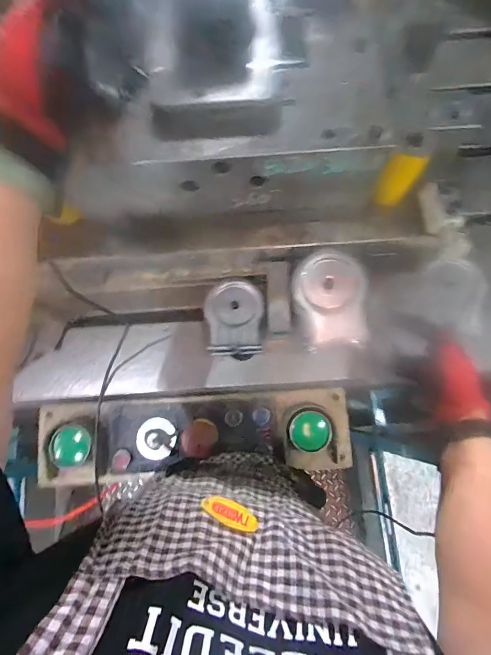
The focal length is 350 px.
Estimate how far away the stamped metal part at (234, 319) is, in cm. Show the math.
Edges: (240, 279), (240, 359)
Actual span ≈ 13.0 cm
Apparent span = 359 − 279 = 80 px
Distance from the camera = focal length × actual span / apparent span = 350 × 13.0 / 80 = 56.9 cm
